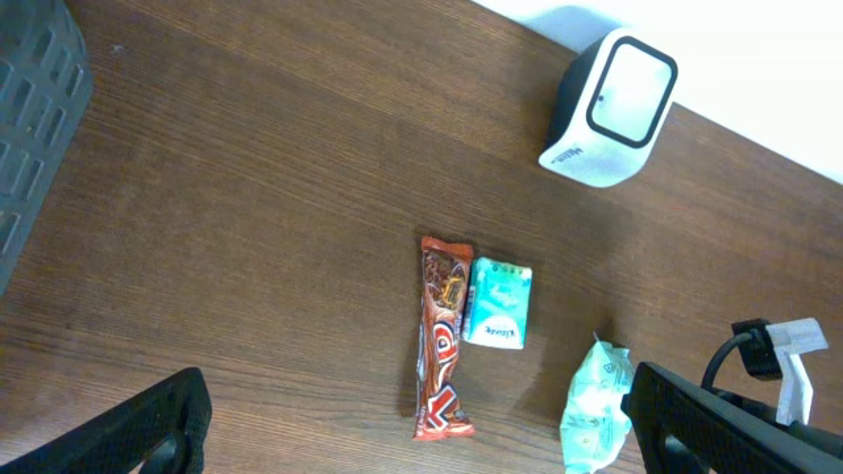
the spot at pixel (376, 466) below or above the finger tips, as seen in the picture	below
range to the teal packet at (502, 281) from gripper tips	11.6 in
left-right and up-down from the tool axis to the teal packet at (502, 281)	2.8 in to the right; 5.1 in down
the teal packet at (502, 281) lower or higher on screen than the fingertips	higher
